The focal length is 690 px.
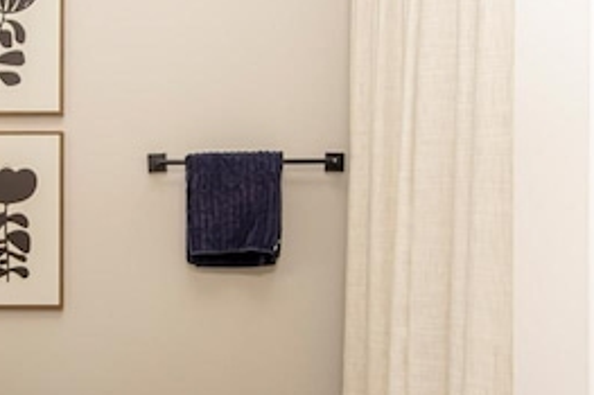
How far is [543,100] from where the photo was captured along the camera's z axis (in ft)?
2.47

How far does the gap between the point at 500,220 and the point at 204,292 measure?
3.56 ft

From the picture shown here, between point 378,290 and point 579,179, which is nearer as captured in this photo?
point 579,179

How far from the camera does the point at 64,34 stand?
6.90 feet

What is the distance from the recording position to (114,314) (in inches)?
84.3

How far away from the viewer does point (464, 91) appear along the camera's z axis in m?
1.51

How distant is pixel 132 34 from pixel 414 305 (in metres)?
1.21

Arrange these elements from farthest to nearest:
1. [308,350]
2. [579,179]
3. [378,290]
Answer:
[308,350] → [378,290] → [579,179]

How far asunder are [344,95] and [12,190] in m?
1.11

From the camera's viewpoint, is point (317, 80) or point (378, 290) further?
point (317, 80)

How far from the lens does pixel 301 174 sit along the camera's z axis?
2.26m

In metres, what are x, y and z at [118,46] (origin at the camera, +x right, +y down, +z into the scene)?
(-0.57, -0.49, 2.14)

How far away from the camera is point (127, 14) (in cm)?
215

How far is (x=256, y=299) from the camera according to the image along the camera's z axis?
223 cm

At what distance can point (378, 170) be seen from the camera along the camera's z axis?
190 centimetres

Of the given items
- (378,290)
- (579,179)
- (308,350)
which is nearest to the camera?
(579,179)

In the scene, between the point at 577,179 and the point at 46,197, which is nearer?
the point at 577,179

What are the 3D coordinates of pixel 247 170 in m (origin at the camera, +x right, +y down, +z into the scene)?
(-0.16, -0.08, 2.11)

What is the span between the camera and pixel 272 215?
212 centimetres

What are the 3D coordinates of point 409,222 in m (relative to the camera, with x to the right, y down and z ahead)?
(0.25, 0.06, 1.69)

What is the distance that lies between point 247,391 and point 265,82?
0.99 meters

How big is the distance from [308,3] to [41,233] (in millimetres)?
1126

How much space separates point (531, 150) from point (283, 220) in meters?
1.51
